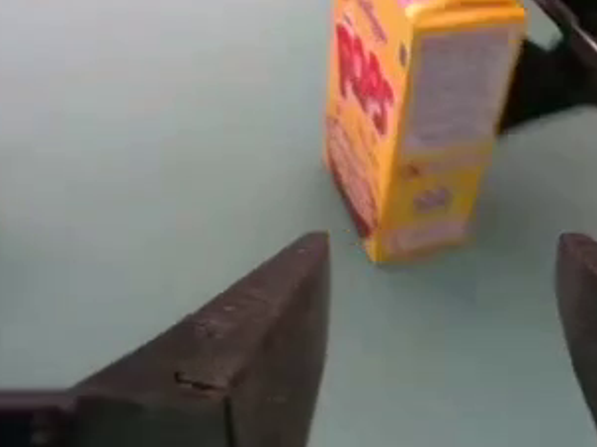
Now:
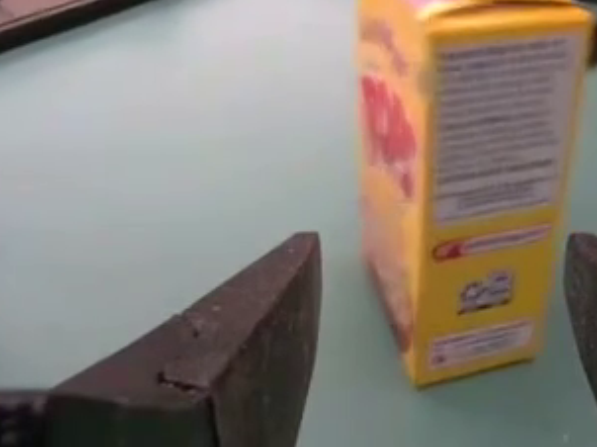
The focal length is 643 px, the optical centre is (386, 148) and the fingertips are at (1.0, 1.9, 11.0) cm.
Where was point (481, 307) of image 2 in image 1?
[429, 210]
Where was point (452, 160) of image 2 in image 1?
[419, 112]
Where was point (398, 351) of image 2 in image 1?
[359, 236]
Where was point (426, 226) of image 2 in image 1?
[396, 157]
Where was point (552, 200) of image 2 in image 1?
[487, 137]
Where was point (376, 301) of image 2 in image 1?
[338, 195]
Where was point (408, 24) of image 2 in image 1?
[389, 8]
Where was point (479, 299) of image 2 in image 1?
[428, 204]
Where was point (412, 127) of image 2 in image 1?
[390, 85]
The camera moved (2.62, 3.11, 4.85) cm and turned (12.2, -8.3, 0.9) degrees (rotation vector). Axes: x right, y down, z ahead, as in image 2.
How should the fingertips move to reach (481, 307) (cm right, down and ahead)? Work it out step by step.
Same point in image 1: (429, 210)
Lens distortion: small
Corrected for the turn = (429, 210) rotated by (-12.2, 8.3, -0.9) degrees = (531, 355)
Disparity in x = 531 - 481 = 50 px
Pixels from centre = 531 - 386 = 145 px
Depth = (focal length * move right - pixels from centre * move ahead) / disparity = (643 * 2.62 - 145 * 4.85) / 50 = (1684.66 - 703.25) / 50 = 981.41 / 50 = 19.6 cm
Right of the camera = (x - centre x) * depth / focal length = (481 - 386) * 19.6 / 643 = 2.9 cm
Down from the camera = (y - centre y) * depth / focal length = (307 - 148) * 19.6 / 643 = 4.8 cm
From the fingertips = (right, down, depth) - fingertips = (2.9, 4.8, 19.6) - (1.0, 1.9, 11.0) = (1.9, 2.9, 8.6) cm
Between the fingers? no
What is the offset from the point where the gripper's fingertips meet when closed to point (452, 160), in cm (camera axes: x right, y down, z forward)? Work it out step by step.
Same point in image 1: (419, 112)
Lens distortion: small
Corrected for the turn = (419, 112) rotated by (-12.2, 8.3, -0.9) degrees = (516, 249)
Disparity in y = 249 - 160 = 89 px
Pixels from centre = 249 - 148 = 101 px
Depth = (focal length * move down - pixels from centre * move ahead) / disparity = (643 * 3.11 - 101 * 4.85) / 89 = (1999.73 - 489.85) / 89 = 1509.88 / 89 = 17.0 cm
Right of the camera = (x - centre x) * depth / focal length = (452 - 386) * 17.0 / 643 = 1.7 cm
Down from the camera = (y - centre y) * depth / focal length = (160 - 148) * 17.0 / 643 = 0.3 cm
From the fingertips = (right, down, depth) - fingertips = (1.7, 0.3, 17.0) - (1.0, 1.9, 11.0) = (0.7, -1.6, 6.0) cm
Between the fingers? no
